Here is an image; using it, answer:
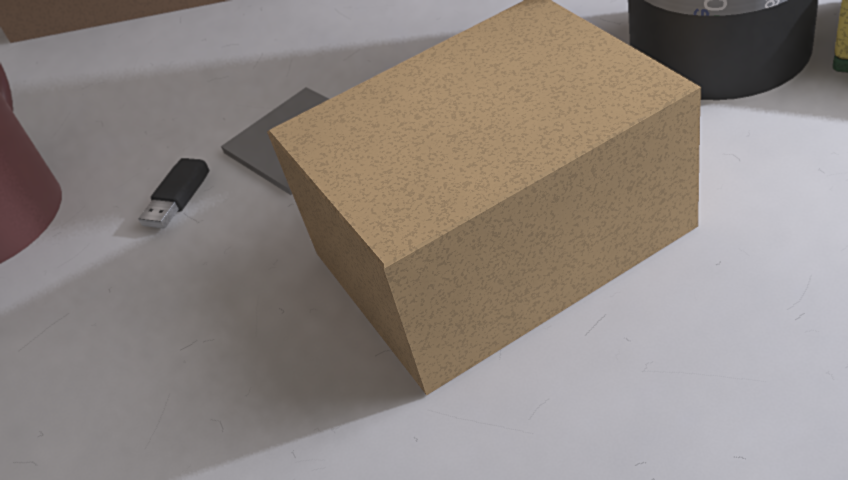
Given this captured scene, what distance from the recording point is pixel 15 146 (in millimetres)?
379

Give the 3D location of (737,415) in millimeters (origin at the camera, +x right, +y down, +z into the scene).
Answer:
(93, 52, 266)

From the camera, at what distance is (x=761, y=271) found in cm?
30.2

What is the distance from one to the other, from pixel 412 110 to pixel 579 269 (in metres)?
0.077

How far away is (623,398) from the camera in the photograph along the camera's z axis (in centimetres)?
27.7

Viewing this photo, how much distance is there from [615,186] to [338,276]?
10.7cm

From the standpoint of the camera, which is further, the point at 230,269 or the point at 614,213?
the point at 230,269

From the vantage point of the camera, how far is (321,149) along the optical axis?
0.293 metres

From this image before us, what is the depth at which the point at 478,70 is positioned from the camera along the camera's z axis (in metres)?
0.307

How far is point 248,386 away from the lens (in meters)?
0.311

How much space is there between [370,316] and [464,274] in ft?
0.180

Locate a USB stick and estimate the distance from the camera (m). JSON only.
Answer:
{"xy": [174, 192], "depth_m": 0.384}

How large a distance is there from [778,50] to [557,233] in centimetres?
14.2

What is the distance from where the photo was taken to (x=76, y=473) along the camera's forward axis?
0.299 m

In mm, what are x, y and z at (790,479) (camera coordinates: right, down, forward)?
(101, 66, 249)

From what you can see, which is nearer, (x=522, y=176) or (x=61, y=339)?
(x=522, y=176)

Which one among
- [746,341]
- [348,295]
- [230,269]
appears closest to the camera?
[746,341]

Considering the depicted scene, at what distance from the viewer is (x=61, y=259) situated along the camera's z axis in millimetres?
381
